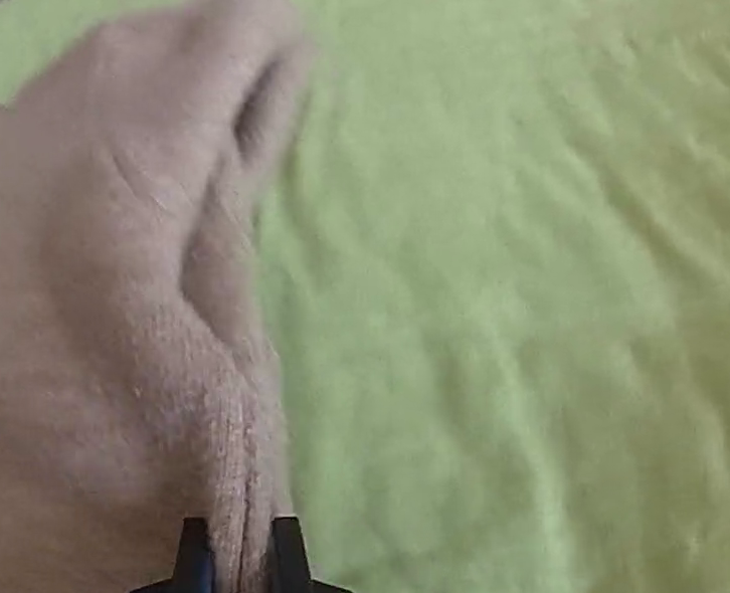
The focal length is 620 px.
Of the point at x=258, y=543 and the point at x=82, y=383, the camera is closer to the point at x=258, y=543.
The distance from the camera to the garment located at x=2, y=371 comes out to 5.4 inches.
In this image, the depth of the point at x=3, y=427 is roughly 5.2 inches.
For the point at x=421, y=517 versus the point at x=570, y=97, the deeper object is the point at x=570, y=97.
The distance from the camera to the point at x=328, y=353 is 6.3 inches.
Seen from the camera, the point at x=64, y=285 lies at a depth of 5.6 inches.
